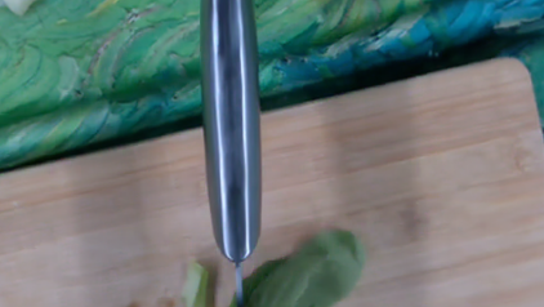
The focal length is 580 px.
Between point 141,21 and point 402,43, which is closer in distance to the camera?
point 402,43

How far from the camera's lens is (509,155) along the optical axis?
294 millimetres

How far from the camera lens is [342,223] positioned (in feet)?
0.95

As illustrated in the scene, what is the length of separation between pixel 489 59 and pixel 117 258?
21.5cm

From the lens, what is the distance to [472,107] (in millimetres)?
293

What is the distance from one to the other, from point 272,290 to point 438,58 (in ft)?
0.46

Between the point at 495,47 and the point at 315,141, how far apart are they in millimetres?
103

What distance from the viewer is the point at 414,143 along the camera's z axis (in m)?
0.29

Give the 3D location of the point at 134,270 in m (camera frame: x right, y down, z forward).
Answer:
(-0.069, 0.058, 0.288)

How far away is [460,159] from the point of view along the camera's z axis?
29.3cm

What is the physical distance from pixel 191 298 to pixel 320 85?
12.5 cm

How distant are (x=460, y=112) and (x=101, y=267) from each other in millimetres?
194

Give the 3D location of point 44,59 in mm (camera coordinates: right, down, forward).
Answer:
(-118, -49, 300)

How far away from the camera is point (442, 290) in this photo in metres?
0.29

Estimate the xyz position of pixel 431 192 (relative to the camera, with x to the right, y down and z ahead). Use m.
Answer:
(0.079, 0.020, 0.292)

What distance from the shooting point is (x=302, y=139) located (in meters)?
0.29

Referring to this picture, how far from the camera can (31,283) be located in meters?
0.29

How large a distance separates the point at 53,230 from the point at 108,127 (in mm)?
61

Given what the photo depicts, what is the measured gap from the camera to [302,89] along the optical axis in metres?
0.29
